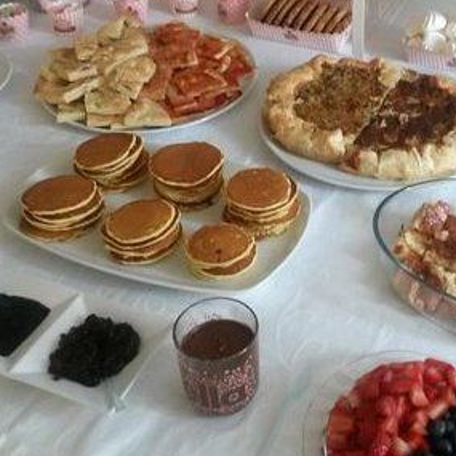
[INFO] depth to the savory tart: 5.1 ft.
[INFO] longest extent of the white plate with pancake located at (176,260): 1.1 ft.
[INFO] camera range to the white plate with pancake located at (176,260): 4.5 ft.
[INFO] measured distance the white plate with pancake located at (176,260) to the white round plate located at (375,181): 0.9 ft.
